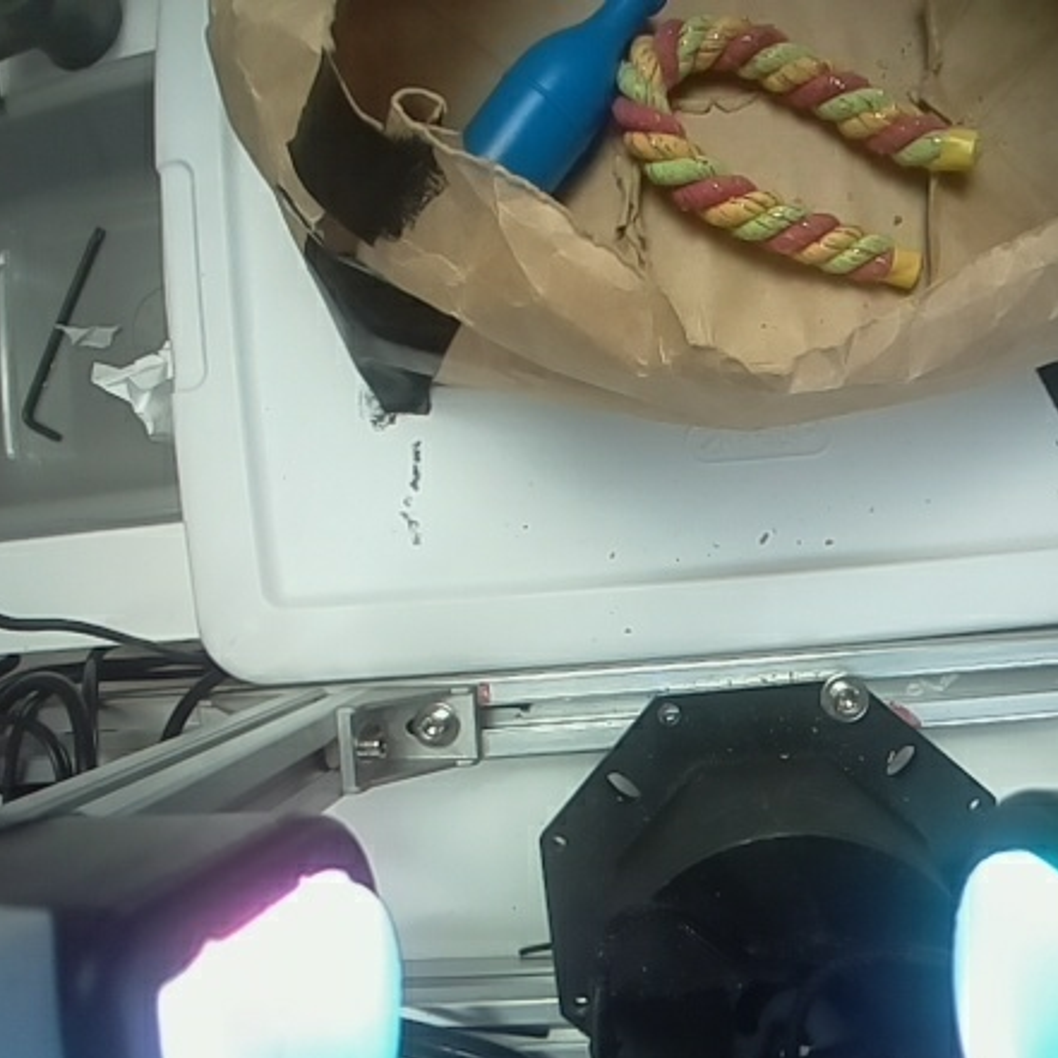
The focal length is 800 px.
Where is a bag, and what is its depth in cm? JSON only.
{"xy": [706, 361], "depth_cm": 16.5}
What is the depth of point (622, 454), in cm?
27.9
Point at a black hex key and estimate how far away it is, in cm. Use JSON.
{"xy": [56, 337], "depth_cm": 29.7}
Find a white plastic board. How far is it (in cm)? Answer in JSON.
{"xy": [754, 531], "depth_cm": 27.5}
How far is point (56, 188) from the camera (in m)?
0.299
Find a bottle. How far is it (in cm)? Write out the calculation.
Location: (550, 92)
Endpoints: (524, 53), (612, 102)
Size in the image = √((612 − 524)² + (102 − 53)²) = 101 px
Physical size ≈ 3.3 cm
Distance = focal length × physical size ÷ size in the image = 800 × 3.3 ÷ 101 = 26.1 cm
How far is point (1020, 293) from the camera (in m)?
0.155
